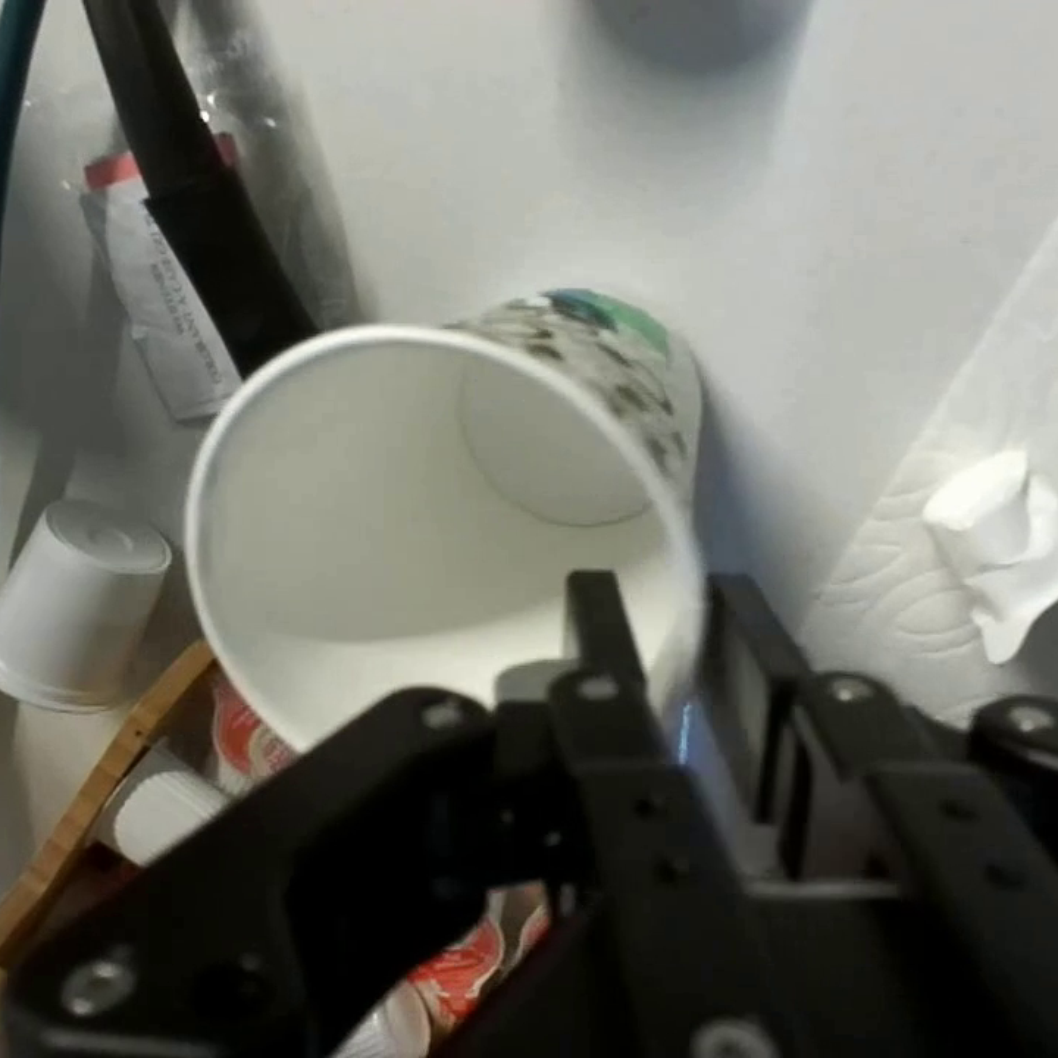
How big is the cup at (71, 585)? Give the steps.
Actual span ≈ 5.8 cm
Edge pixels: (33, 703), (98, 506)
Apparent span = sqrt((98 - 33)^2 + (703 - 506)^2) = 207 px
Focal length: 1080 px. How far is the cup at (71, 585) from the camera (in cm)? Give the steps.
Distance = focal length * actual span / apparent span = 1080 * 5.8 / 207 = 30.3 cm
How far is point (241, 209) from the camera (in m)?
0.24
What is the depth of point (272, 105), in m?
0.26
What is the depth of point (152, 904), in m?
0.09
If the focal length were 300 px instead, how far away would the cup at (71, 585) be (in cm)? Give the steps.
Distance = focal length * actual span / apparent span = 300 * 5.8 / 207 = 8.4 cm
